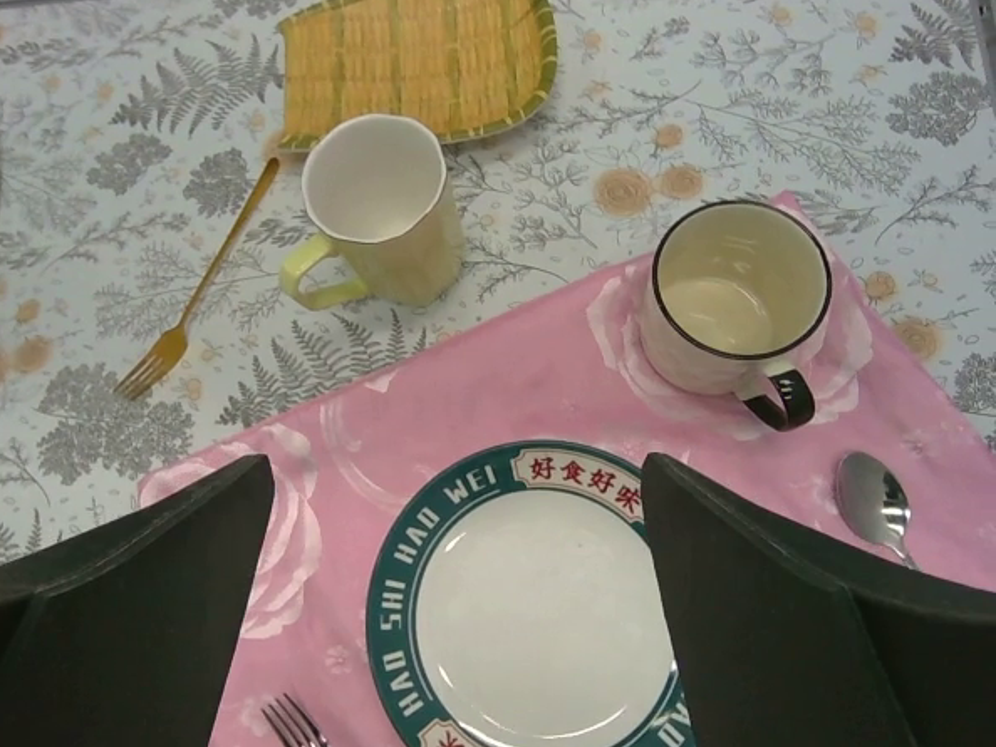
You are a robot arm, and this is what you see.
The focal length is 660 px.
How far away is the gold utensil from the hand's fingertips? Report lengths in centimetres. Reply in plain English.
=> The distance from the fingertips to the gold utensil is 39.4 cm.
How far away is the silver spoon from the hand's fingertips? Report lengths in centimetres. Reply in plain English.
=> The distance from the fingertips to the silver spoon is 32.2 cm.
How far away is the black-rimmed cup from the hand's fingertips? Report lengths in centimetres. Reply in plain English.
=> The distance from the fingertips to the black-rimmed cup is 32.0 cm.
